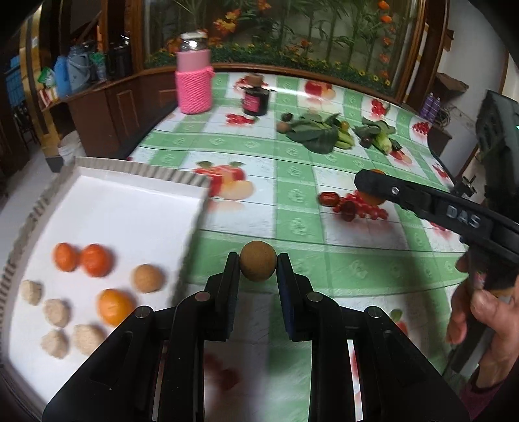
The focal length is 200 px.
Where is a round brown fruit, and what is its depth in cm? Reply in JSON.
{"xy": [258, 265], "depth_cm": 11.2}
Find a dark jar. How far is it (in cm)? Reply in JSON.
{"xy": [255, 97], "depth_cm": 37.2}
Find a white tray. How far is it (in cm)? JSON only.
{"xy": [130, 208], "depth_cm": 20.4}
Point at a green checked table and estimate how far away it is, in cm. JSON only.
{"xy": [292, 227], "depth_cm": 22.3}
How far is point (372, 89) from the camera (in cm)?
103.3
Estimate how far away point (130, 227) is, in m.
0.189
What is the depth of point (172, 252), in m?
0.182
